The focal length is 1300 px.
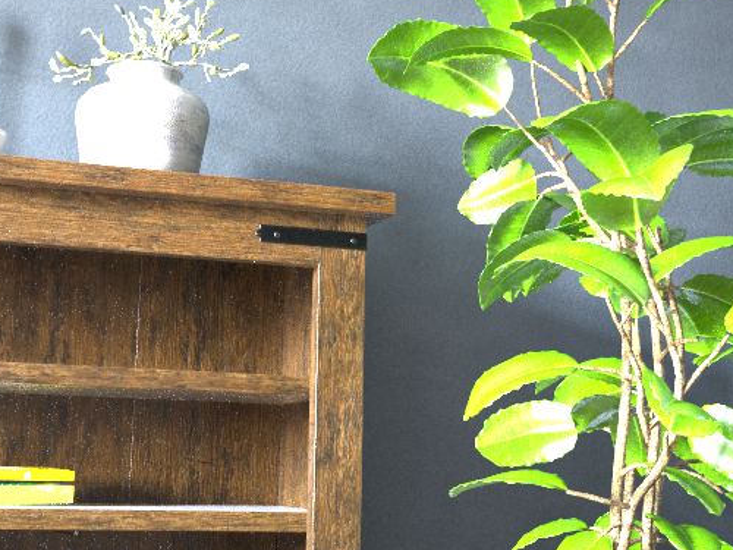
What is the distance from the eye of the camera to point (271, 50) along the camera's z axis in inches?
109

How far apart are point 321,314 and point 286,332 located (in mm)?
362

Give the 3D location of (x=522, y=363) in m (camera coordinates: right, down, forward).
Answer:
(0.24, 0.13, 2.00)

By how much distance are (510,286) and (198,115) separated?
0.64 metres

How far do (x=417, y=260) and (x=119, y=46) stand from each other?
2.55ft

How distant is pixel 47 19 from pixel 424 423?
1145 mm

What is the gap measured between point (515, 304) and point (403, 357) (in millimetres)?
295

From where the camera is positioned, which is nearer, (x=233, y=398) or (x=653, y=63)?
(x=233, y=398)

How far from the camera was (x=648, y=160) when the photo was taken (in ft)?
6.68

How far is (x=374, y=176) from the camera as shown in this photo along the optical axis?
9.21 ft

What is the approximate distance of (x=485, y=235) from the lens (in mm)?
2887

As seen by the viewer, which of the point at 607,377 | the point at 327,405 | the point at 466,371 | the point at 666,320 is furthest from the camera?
the point at 466,371

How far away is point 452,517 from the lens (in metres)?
2.77

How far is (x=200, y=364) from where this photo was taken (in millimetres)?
2569

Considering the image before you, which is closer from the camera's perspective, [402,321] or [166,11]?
[166,11]

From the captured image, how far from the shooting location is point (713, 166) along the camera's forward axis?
2144mm

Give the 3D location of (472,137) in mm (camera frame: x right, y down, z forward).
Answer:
(218, -284, 2669)

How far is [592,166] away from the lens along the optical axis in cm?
208

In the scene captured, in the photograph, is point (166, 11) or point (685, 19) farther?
point (685, 19)

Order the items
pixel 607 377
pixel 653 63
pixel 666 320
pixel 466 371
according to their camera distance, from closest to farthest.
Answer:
pixel 666 320 < pixel 607 377 < pixel 466 371 < pixel 653 63

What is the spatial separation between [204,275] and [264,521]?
58 centimetres

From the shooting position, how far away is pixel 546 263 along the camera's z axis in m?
2.19

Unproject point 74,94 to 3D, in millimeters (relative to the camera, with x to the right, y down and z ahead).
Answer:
(-591, -364, 2593)
